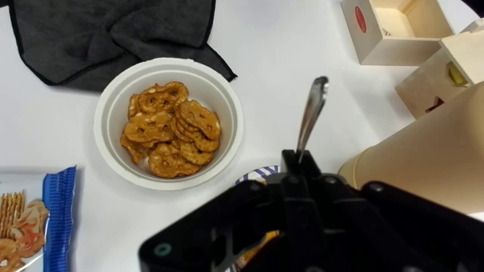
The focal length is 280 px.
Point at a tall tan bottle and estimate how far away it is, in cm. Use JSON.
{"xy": [427, 159], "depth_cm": 22.1}
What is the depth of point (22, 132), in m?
0.324
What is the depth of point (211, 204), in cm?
10.9
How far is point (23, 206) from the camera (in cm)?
27.2
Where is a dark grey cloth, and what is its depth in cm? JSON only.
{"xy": [84, 38], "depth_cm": 35.2}
